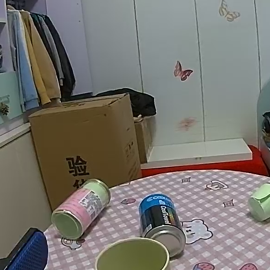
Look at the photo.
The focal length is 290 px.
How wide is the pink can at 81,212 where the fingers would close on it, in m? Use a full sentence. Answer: Side to side, the width of the pink can at 81,212 is about 0.067 m.
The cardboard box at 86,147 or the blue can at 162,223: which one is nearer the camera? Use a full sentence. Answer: Comparing the cardboard box at 86,147 with the blue can at 162,223, the nearer to the camera is the blue can.
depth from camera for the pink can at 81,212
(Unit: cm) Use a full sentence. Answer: The distance from the camera to the pink can at 81,212 is 50.1 cm.
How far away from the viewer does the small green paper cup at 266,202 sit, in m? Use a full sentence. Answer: The small green paper cup at 266,202 is at a depth of 0.465 m.
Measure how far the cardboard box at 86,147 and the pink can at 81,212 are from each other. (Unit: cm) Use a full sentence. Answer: The actual distance between the cardboard box at 86,147 and the pink can at 81,212 is close to 81.5 cm.
